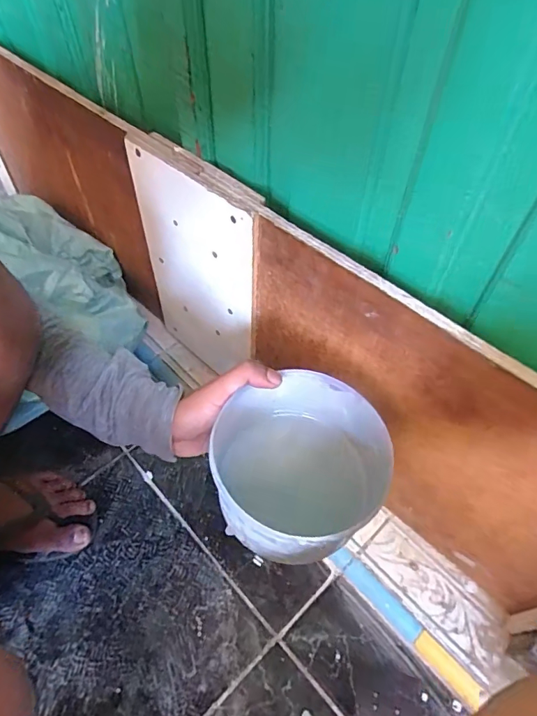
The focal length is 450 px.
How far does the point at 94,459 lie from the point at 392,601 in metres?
0.416

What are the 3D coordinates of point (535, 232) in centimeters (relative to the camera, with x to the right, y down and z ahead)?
(16.8, -7.9, 28.5)

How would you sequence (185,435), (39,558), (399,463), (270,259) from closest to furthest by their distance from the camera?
(185,435) < (270,259) < (399,463) < (39,558)

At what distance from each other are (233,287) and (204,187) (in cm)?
10.9

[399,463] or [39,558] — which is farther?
[39,558]

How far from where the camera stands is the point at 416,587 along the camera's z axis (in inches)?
20.39

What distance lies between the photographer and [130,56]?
49.8 cm

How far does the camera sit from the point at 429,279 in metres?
0.361

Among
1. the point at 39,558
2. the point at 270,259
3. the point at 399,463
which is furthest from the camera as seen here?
the point at 39,558

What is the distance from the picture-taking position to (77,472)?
0.611m

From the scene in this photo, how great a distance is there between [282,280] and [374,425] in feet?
0.531

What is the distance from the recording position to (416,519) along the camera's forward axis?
0.531 m

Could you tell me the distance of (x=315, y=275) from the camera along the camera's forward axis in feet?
1.287

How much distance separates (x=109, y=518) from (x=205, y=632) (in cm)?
18.2

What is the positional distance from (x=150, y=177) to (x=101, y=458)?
37.3cm

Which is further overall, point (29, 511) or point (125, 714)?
point (29, 511)

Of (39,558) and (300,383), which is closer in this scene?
(300,383)

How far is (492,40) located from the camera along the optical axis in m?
0.257

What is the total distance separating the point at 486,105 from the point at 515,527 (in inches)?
13.38

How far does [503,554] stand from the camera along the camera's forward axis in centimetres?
43.9

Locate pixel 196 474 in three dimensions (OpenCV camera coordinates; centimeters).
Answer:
(-9.7, 15.6, 61.1)

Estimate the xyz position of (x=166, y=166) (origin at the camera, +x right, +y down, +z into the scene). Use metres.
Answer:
(-0.101, -0.189, 0.448)

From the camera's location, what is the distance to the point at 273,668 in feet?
1.595
